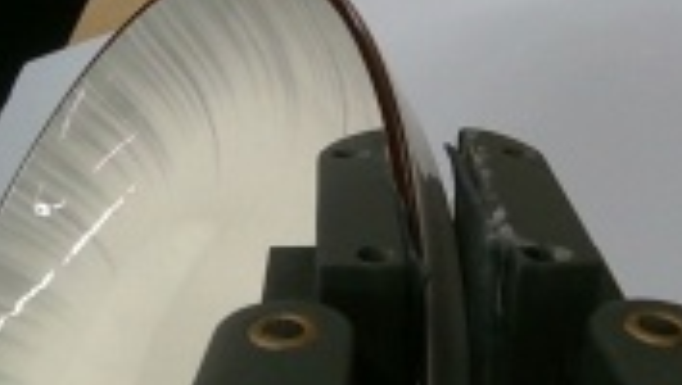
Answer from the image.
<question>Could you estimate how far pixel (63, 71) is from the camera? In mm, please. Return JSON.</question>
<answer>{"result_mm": 581}</answer>
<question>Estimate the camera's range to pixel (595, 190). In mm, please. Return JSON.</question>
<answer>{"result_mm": 231}</answer>
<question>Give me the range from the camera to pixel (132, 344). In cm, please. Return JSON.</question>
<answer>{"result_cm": 19.3}</answer>
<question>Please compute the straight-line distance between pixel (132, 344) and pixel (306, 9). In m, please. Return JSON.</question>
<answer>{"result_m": 0.087}</answer>
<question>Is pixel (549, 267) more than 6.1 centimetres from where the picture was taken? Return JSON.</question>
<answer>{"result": true}</answer>
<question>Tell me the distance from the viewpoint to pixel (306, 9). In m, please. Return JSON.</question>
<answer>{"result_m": 0.160}</answer>
